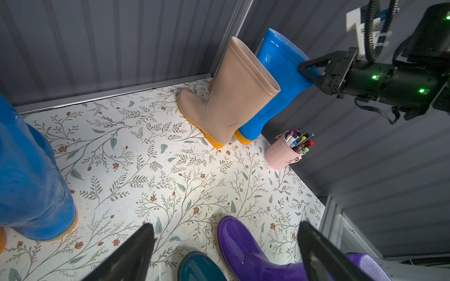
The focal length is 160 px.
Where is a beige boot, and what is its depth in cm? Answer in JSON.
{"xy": [246, 86], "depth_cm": 36.4}
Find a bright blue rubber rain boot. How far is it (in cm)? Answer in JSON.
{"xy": [280, 56], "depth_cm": 37.1}
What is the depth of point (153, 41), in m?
0.469
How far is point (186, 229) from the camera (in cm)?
36.2
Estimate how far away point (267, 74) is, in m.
0.363
